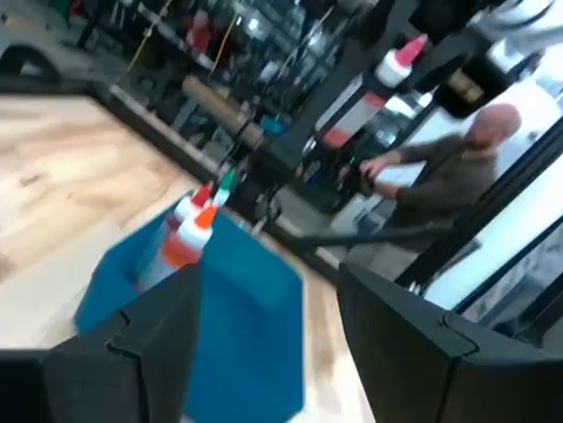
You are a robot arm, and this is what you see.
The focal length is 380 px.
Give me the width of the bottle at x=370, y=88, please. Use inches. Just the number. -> 1.3
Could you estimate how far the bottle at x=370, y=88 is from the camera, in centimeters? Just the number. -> 32.9
